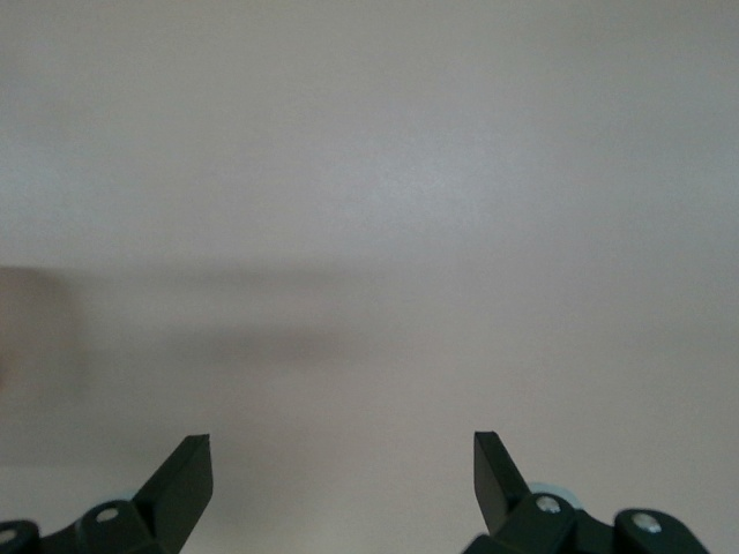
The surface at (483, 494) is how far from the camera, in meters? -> roughly 0.134m
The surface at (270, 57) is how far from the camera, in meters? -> roughly 0.526m
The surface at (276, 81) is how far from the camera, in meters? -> roughly 0.530m
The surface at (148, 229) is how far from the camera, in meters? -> roughly 0.546m
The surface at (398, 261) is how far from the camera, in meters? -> roughly 0.565m
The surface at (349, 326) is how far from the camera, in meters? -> roughly 0.573m
